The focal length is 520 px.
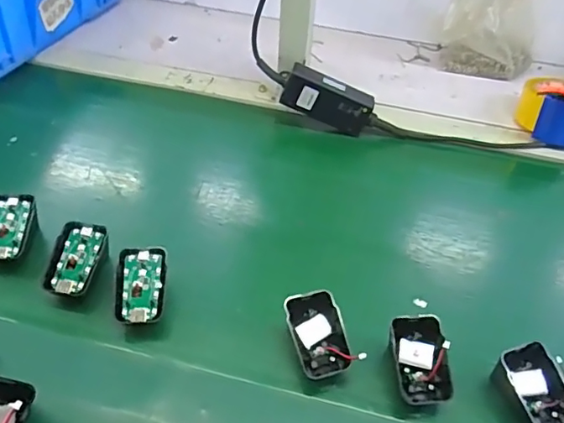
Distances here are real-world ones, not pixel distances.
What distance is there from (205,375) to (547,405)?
0.275 meters

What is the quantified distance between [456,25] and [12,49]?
646 millimetres

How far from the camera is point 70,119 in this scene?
71.0 cm

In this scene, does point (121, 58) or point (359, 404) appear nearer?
point (359, 404)

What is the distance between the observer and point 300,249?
737 millimetres

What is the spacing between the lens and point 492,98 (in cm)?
77.5

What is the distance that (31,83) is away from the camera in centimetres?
78.4

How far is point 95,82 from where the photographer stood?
78.9cm

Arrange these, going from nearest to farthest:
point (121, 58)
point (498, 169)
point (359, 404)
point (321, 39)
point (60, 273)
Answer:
point (359, 404) → point (60, 273) → point (498, 169) → point (121, 58) → point (321, 39)

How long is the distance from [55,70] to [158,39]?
0.582ft

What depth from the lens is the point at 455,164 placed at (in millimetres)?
709

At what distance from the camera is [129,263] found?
1.537 feet

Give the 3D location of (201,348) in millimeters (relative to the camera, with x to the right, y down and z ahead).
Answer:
(-73, 124, 469)

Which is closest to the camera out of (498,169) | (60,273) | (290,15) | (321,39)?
(60,273)

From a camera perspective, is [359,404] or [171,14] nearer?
[359,404]

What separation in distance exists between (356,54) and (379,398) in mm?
600

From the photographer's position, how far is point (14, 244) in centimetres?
49.8

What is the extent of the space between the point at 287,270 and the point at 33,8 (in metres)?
0.523

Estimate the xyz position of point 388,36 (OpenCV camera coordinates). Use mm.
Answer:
(192, -316, 928)

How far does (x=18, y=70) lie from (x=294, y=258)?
19.86 inches

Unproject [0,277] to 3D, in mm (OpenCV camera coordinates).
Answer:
(-271, 64, 505)

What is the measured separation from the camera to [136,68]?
786mm

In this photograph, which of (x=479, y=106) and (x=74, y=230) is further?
(x=479, y=106)
